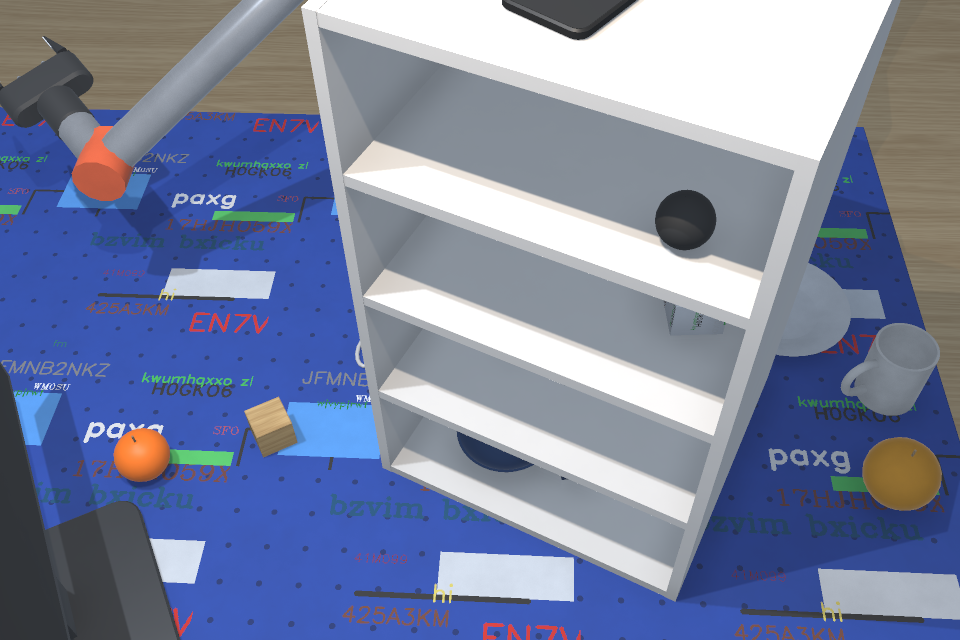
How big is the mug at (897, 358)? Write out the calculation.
Physical span ≈ 10.6 cm
Edge pixels: (869, 407), (916, 327)
Span in the image = sqrt((916 - 869)^2 + (407 - 327)^2) = 93 px
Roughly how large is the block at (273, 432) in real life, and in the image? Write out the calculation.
Physical span ≈ 5.6 cm
Edge pixels: (261, 404), (281, 449)
Span in the image = sqrt((281 - 261)^2 + (449 - 404)^2) = 49 px
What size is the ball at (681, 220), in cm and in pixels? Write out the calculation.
Physical span ≈ 4.1 cm
Edge pixels: (655, 220), (715, 220)
Span in the image = 715 - 655 = 60 px
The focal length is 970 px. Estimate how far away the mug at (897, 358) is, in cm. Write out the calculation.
Distance from the camera = focal length * physical span / span in the image = 970 * 10.6 / 93 = 110.6 cm
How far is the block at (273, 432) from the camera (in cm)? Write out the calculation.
Distance from the camera = focal length * physical span / span in the image = 970 * 5.6 / 49 = 110.9 cm
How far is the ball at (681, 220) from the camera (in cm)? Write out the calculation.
Distance from the camera = focal length * physical span / span in the image = 970 * 4.1 / 60 = 66.3 cm
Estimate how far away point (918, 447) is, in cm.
103.0
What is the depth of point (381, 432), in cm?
104.5
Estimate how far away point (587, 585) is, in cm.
101.1
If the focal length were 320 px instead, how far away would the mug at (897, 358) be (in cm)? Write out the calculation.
Distance from the camera = focal length * physical span / span in the image = 320 * 10.6 / 93 = 36.5 cm
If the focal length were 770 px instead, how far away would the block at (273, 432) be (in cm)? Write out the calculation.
Distance from the camera = focal length * physical span / span in the image = 770 * 5.6 / 49 = 88.0 cm
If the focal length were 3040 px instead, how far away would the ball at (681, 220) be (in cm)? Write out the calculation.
Distance from the camera = focal length * physical span / span in the image = 3040 * 4.1 / 60 = 207.7 cm
